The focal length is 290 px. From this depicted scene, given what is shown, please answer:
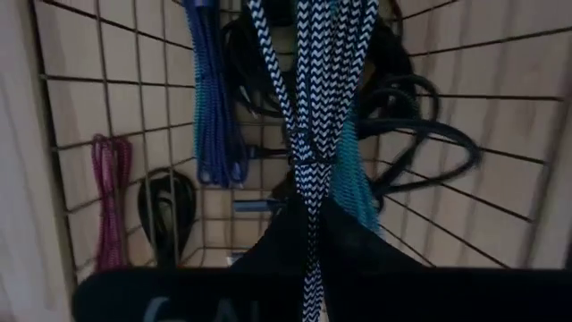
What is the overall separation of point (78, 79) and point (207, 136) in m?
0.11

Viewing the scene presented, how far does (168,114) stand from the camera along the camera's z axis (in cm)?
23.7

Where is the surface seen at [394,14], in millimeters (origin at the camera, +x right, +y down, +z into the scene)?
(83, -116, 224)

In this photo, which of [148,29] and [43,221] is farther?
[43,221]

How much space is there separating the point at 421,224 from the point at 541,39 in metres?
0.18

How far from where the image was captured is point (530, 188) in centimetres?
26.8

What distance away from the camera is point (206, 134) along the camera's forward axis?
228 mm

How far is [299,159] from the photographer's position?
9.8 cm

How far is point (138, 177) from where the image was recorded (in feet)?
0.81

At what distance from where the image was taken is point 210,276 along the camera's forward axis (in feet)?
0.12

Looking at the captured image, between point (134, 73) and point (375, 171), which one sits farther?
point (375, 171)

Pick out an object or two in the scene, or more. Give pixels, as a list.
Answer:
- black-and-white cable (308,107)

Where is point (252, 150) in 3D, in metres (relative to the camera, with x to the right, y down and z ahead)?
(-0.030, -0.011, 0.241)

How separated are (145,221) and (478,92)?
0.31 meters

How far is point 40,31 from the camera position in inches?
8.56

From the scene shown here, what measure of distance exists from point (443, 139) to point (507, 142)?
0.202 ft

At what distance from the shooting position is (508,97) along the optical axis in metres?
0.25
